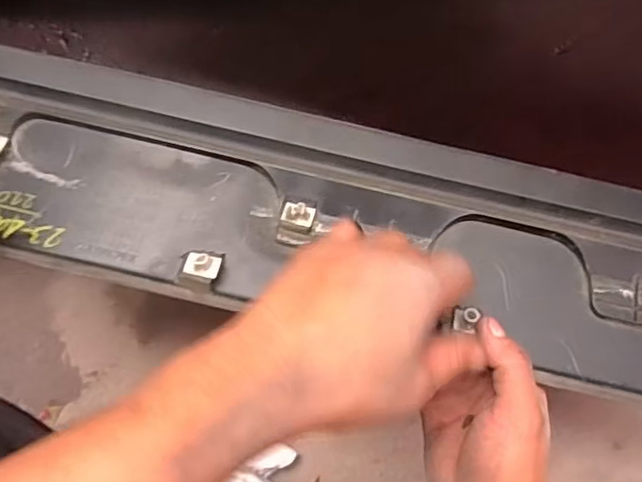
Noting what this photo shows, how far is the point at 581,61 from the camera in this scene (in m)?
0.668

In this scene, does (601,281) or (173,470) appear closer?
(173,470)

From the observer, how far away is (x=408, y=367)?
10.00 inches

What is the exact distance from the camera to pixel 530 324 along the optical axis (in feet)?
1.189

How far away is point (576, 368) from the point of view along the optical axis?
0.351 m

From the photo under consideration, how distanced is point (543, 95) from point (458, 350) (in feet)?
1.684

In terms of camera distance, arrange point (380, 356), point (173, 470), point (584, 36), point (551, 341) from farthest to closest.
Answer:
point (584, 36), point (551, 341), point (380, 356), point (173, 470)

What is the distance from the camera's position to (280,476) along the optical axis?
0.598 metres

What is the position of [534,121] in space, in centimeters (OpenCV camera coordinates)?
(27.1, -15.1, 70.1)

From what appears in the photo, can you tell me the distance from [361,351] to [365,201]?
0.155 metres

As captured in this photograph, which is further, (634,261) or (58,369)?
(58,369)

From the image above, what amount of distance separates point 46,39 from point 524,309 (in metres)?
0.731

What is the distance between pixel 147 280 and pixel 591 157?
0.575 meters

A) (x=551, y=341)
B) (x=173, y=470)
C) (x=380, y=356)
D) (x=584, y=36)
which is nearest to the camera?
(x=173, y=470)

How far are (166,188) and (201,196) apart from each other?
2.5 centimetres

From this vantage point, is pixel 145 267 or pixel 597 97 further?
pixel 597 97

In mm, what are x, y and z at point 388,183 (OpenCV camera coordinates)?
(46, -39, 379)

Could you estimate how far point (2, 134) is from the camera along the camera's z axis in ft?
1.310

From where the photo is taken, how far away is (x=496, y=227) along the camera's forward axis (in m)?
0.377

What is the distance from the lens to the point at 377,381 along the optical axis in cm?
24.8

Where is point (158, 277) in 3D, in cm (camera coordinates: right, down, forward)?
(-10.0, 2.3, 36.1)

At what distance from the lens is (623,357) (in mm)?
353

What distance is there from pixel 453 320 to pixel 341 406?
0.415 feet
